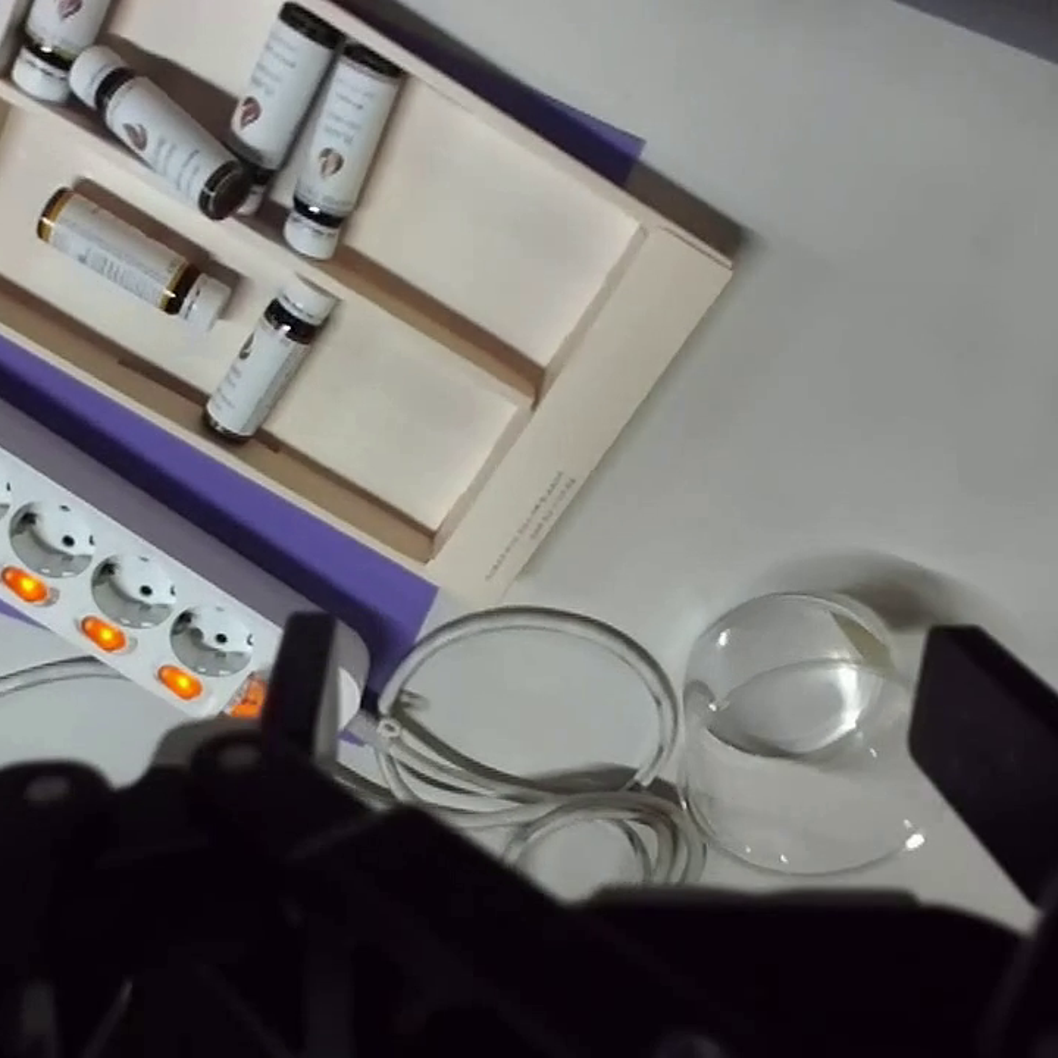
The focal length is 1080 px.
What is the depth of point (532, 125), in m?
0.429
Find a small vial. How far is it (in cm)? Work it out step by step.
Location: (291, 321)
Opposite edges: (219, 437), (314, 289)
Size in pixels = √((314 - 219)² + (437 - 289)²) = 176 px
Real size ≈ 7.7 cm
Depth = focal length × real size / size in pixels = 1080 × 7.7 / 176 = 47.2 cm
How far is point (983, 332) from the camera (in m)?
0.454
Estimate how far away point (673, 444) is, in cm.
48.5
